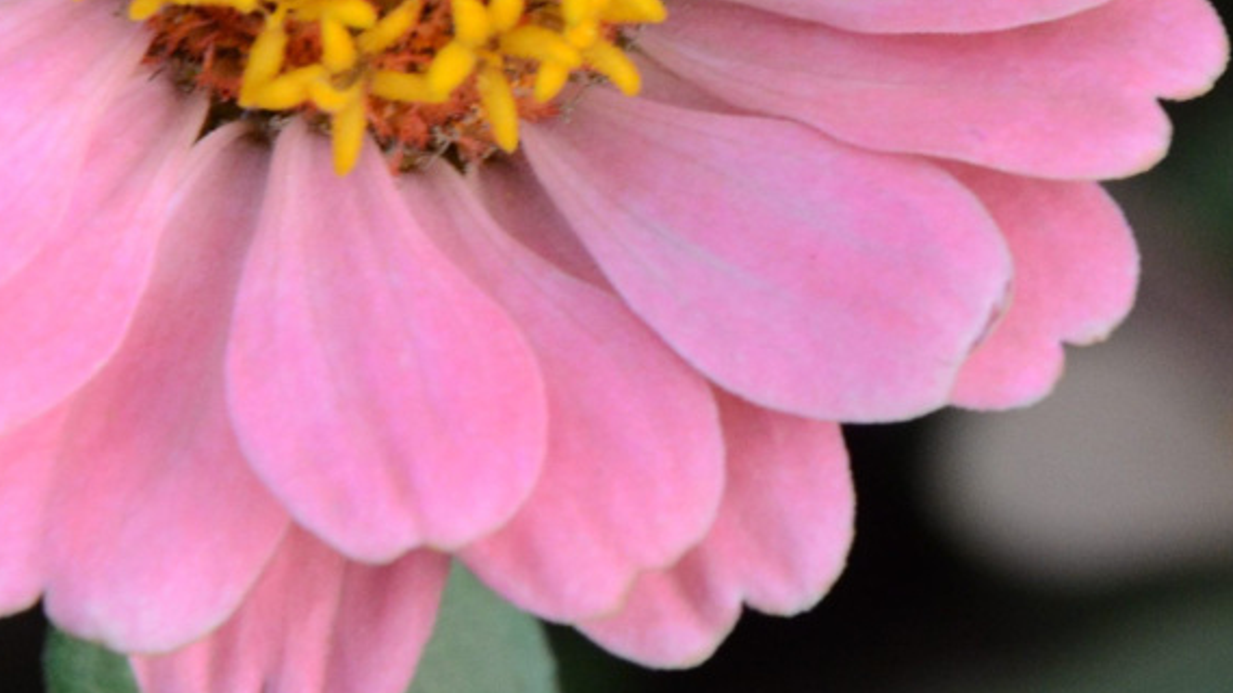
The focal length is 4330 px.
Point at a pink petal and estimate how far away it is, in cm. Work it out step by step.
Position in the image: (969, 76)
Edge pixels: (651, 59), (1214, 81)
Span in the image = √((1214 − 651)² + (81 − 59)²) = 563 px
True span ≈ 2.2 cm
Distance = focal length × true span / span in the image = 4330 × 2.2 / 563 = 16.9 cm
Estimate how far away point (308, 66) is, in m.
0.176
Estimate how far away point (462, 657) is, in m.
0.173
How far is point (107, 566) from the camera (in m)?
0.159
